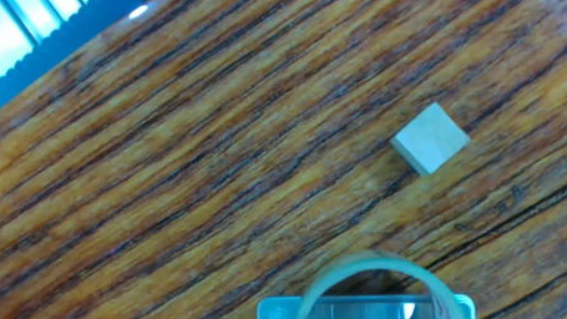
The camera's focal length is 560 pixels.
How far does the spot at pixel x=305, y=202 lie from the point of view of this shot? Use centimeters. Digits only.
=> 34.5
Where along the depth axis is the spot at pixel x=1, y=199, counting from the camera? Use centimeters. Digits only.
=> 35.9
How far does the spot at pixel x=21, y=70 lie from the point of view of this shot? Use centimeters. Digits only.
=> 36.2
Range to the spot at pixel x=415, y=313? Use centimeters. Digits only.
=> 32.3
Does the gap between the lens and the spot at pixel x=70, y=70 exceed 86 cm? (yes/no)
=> no
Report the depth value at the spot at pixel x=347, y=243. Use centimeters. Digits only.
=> 34.1
